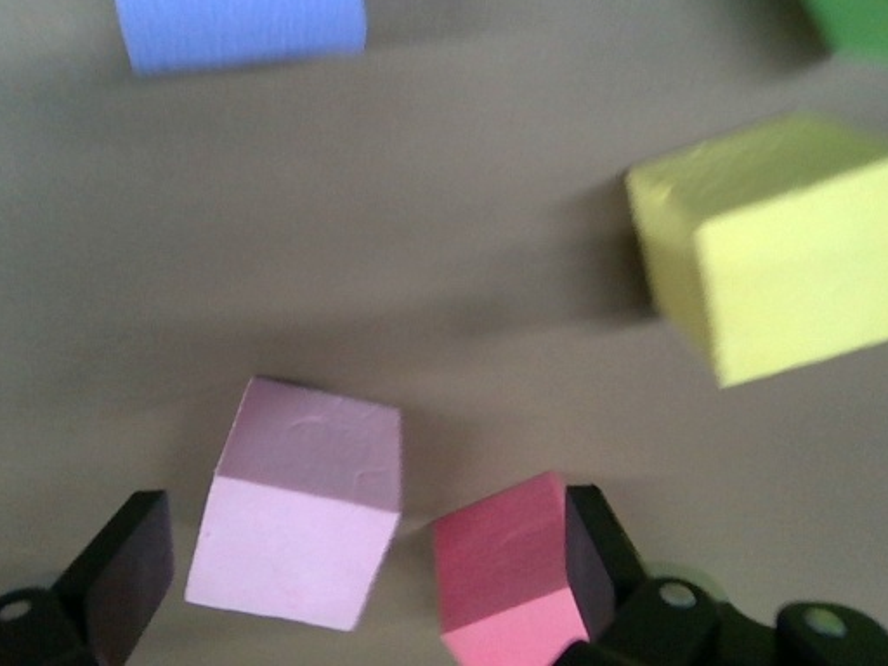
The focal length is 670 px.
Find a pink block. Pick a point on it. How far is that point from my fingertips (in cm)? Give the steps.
Where the fingertips would meet: pixel (369, 496), depth ≈ 16.4 cm
Pink block: pixel (302, 509), depth ≈ 21.7 cm
Forward = object depth - fingertip depth = 21.7 - 16.4 = 5.3 cm
Right of the fingertips ≈ -2.5 cm
Down from the fingertips ≈ 2.4 cm
Straight-line distance = sqrt(forward^2 + right^2 + down^2) = sqrt(5.3^2 + (-2.5)^2 + 2.4^2) = 6.3 cm
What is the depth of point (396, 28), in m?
0.219
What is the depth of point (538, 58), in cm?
22.4
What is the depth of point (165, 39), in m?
0.165
